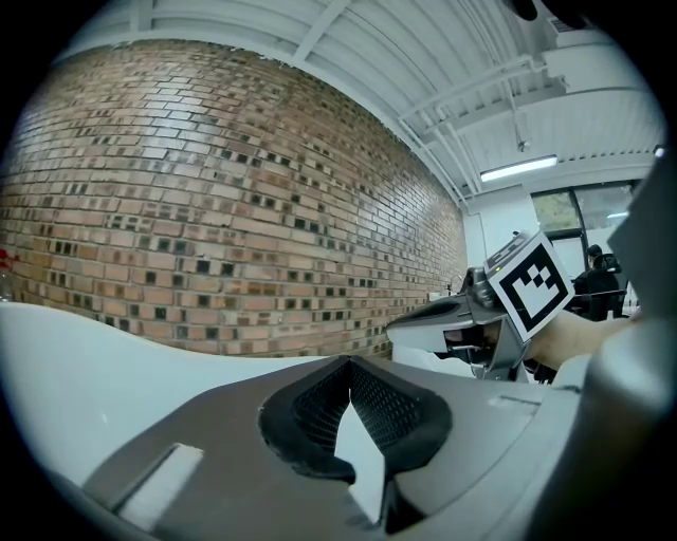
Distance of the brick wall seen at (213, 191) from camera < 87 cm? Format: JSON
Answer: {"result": true}
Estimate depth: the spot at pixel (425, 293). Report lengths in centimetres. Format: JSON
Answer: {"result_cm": 135.7}
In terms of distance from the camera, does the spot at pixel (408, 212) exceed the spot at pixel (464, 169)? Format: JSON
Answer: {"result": false}
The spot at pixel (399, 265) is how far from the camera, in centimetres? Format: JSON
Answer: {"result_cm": 111.7}
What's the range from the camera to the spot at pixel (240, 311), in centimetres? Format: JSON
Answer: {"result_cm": 52.7}
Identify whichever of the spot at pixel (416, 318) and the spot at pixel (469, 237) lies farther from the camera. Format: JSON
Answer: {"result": "spot at pixel (469, 237)"}
